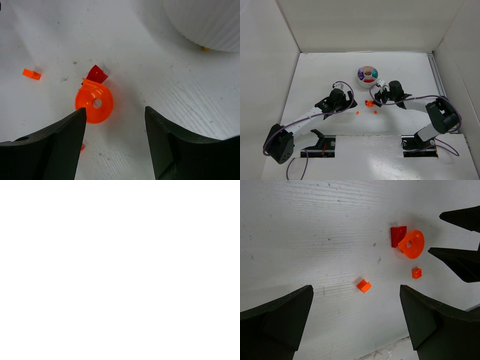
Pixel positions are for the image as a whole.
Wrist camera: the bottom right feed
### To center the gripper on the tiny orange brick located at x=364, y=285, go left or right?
right

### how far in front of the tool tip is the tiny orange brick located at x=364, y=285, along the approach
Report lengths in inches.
1.5

